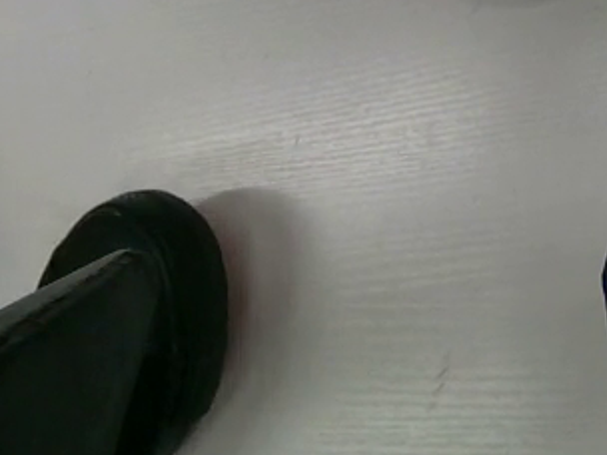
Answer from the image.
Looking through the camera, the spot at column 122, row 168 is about 37.8 centimeters away.
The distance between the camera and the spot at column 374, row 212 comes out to 32.8 centimeters.
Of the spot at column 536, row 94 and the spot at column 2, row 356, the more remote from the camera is the spot at column 536, row 94.
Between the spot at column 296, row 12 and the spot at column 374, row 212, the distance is 9.2 centimeters.
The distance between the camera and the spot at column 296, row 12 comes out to 33.6 centimeters.
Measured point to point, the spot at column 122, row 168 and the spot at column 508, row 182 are 17.9 centimeters apart.
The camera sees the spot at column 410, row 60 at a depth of 31.7 centimeters.
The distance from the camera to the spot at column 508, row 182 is 30.4 centimeters.
